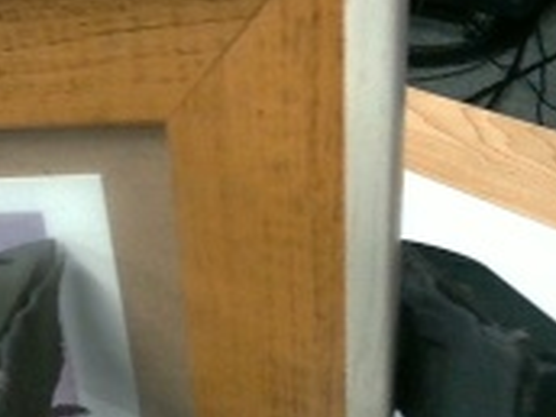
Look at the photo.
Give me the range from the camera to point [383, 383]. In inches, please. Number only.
3.3
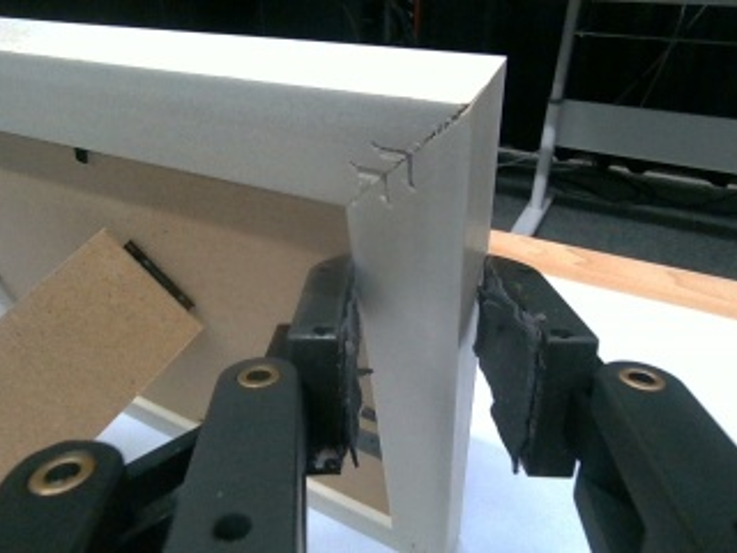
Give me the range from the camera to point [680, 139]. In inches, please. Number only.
58.7
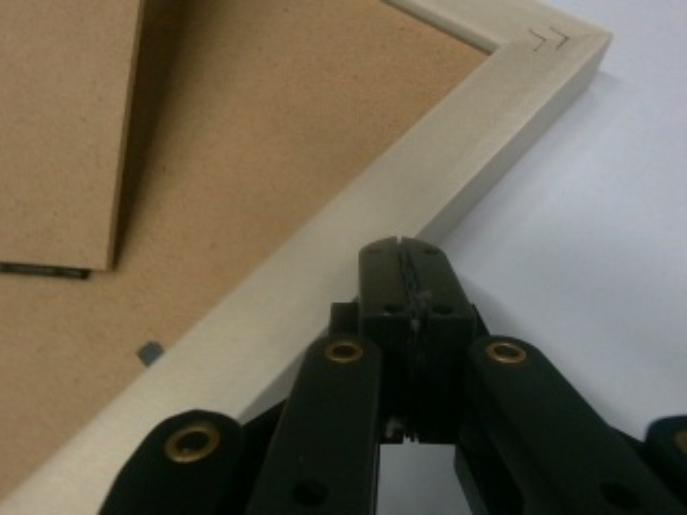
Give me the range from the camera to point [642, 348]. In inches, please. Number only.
5.5
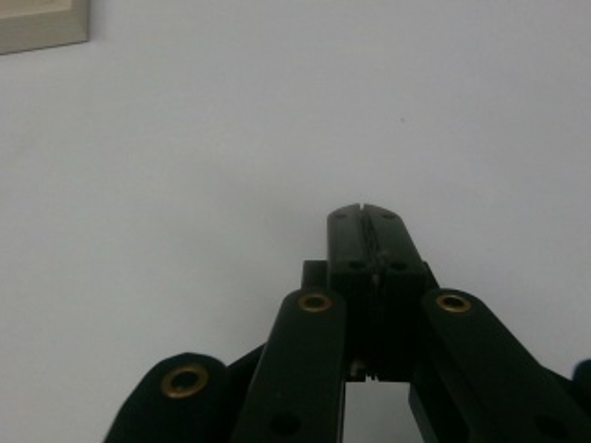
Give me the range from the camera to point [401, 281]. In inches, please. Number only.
3.0
